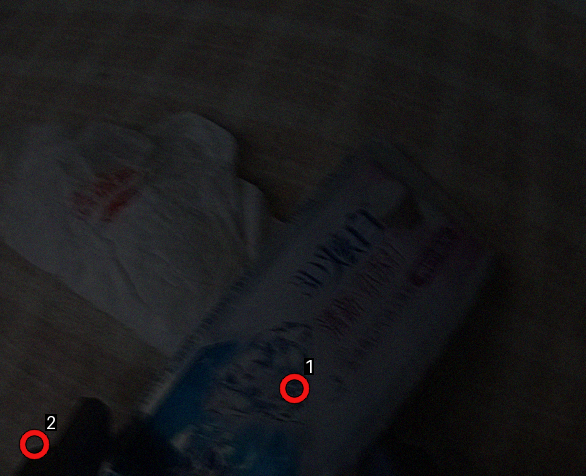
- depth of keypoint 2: 11.2 cm
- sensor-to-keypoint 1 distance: 10.1 cm
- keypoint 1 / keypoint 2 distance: 8.9 cm
